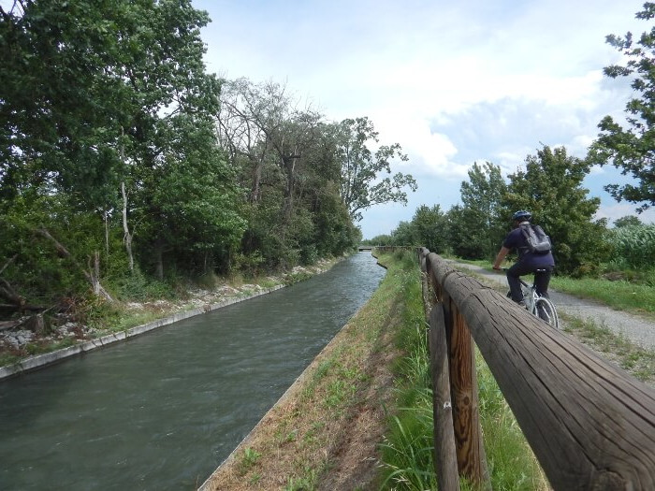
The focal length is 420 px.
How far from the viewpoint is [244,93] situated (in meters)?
27.7

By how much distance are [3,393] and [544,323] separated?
32.2 ft

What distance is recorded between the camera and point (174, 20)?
16.1m

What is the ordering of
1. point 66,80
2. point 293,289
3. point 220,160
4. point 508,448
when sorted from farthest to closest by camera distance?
point 293,289 > point 220,160 > point 66,80 > point 508,448

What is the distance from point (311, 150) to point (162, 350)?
26.3 meters

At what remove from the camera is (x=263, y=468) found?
496cm

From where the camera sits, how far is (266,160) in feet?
94.4

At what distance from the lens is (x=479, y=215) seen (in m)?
36.8

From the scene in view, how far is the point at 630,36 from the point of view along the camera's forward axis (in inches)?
520

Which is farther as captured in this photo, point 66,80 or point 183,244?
point 183,244

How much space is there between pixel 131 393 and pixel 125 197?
9865 mm

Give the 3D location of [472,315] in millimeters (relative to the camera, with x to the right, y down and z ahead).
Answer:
(646, 314, 1892)

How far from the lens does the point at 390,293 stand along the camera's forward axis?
1540cm

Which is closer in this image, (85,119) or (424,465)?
(424,465)

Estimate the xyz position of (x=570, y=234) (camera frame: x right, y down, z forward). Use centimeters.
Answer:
(1049, -49, 1830)

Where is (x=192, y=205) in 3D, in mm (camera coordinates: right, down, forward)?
(-5279, -1571, 16531)

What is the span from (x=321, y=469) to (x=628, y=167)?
13013mm

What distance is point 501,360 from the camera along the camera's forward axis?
4.33ft

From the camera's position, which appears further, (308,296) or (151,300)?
(308,296)

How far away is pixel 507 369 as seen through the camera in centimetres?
123

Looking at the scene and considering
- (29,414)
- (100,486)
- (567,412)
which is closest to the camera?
(567,412)

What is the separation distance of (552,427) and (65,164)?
1094cm

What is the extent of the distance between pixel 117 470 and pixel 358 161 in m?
54.4
